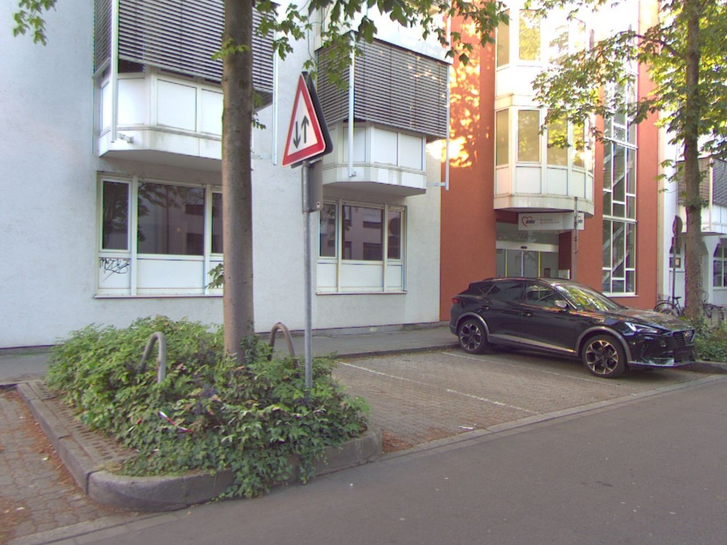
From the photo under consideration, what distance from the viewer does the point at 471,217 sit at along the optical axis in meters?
16.1

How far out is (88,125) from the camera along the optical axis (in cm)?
913

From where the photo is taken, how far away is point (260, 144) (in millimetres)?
11322

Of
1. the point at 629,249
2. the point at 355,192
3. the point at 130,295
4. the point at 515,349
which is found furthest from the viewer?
the point at 629,249

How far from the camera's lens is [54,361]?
596cm

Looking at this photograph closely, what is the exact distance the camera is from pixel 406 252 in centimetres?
1406

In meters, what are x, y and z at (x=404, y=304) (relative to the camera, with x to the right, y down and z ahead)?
(1.03, 0.79, 14.03)

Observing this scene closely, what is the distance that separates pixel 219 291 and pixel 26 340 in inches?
230

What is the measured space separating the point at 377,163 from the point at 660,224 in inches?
654

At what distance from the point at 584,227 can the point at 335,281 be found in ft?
37.4

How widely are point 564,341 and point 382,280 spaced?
5.08 metres

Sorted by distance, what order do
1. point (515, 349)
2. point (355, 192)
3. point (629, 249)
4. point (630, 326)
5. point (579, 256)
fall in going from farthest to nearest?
1. point (629, 249)
2. point (579, 256)
3. point (355, 192)
4. point (515, 349)
5. point (630, 326)

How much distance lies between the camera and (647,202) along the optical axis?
2321 cm

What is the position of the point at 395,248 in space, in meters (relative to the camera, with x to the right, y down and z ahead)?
(0.81, -0.58, 13.99)

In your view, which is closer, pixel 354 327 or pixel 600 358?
pixel 600 358

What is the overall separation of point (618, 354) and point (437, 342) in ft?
11.6

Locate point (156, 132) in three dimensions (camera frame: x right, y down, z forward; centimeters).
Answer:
(-339, -220, 875)

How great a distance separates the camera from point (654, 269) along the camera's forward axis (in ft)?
77.0

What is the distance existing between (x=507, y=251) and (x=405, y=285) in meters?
8.62

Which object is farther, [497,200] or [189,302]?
[497,200]

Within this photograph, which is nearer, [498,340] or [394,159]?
[498,340]

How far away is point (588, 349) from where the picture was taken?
30.8 feet

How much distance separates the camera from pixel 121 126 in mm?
8677
